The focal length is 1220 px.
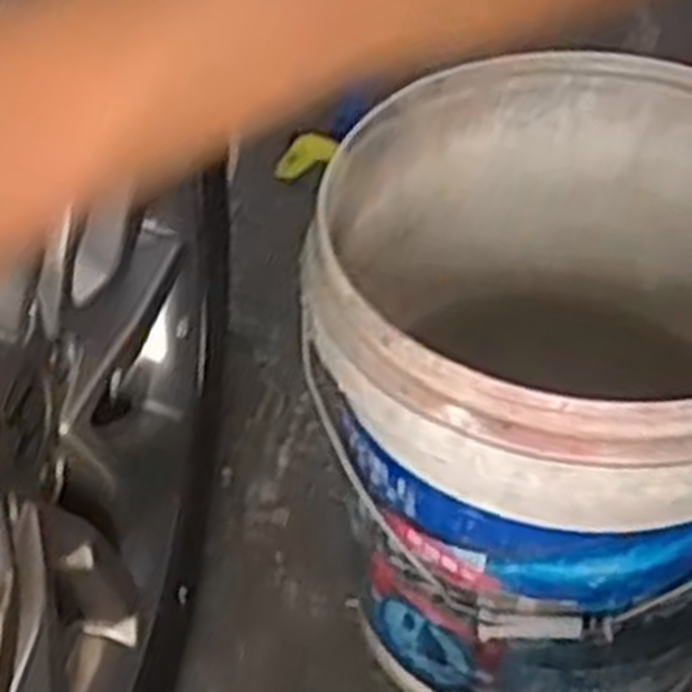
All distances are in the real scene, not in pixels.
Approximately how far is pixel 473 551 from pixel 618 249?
26.1cm

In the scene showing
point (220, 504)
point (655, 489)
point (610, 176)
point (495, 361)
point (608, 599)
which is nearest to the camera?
point (655, 489)

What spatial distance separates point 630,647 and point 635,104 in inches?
12.95

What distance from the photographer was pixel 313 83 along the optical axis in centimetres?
30.6

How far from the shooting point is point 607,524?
0.623m

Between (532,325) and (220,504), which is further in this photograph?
(220,504)

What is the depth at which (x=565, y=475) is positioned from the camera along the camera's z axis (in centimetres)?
57.4

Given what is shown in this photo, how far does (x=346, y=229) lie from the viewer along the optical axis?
2.599ft

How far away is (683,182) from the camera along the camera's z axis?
787 mm

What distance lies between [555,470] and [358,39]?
319 mm

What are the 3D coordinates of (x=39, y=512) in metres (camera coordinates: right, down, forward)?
(-0.164, 0.089, 0.645)

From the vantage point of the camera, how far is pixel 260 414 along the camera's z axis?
1.039 meters

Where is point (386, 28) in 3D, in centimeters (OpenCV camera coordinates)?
(1.0, -7.5, 29.8)

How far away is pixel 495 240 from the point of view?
825 millimetres

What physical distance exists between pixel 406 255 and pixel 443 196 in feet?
0.157

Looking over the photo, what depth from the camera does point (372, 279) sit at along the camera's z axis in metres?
0.827

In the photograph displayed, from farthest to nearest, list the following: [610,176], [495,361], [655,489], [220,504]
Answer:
1. [220,504]
2. [495,361]
3. [610,176]
4. [655,489]

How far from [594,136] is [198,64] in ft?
1.708

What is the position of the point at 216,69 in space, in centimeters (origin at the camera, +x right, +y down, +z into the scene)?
(-3.1, -6.6, 29.6)

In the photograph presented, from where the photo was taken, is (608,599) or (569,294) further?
(569,294)

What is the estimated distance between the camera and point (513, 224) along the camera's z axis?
0.819m

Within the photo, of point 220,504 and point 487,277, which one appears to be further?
point 220,504

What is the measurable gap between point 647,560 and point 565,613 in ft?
0.210
